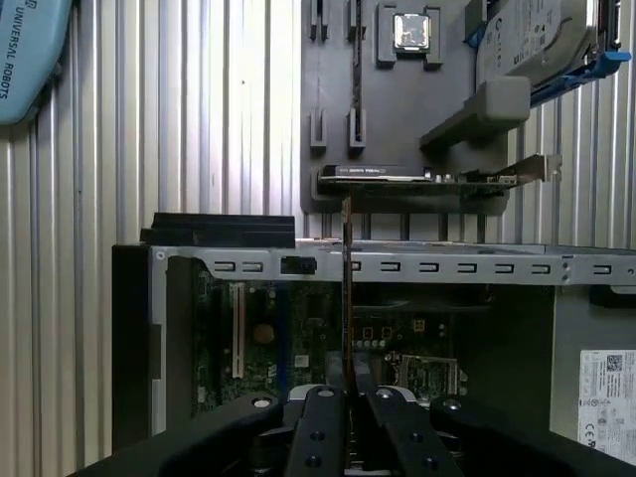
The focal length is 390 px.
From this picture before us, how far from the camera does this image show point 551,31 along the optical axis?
0.886 feet

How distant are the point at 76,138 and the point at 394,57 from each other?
0.311 m

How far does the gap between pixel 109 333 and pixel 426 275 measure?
1.037ft

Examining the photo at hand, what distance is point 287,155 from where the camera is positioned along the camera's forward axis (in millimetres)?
384

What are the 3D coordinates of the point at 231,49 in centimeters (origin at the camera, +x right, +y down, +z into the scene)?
(-8.5, -18.7, 37.5)

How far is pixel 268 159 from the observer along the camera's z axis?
1.256ft

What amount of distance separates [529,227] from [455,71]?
17.3 centimetres

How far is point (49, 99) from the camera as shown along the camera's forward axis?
0.368 meters

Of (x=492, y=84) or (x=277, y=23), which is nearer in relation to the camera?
(x=492, y=84)

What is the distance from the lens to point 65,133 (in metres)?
0.371

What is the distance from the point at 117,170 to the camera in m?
0.375

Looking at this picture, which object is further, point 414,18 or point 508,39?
point 414,18

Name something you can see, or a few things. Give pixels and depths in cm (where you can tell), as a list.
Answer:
- green expansion card (427, 178): 31.0 cm
- ram (347, 288)

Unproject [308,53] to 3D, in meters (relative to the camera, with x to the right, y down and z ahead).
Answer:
(-0.010, -0.180, 0.371)

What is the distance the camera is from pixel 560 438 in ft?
0.296

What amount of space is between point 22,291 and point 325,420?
398 mm

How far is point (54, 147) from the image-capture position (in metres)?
0.371
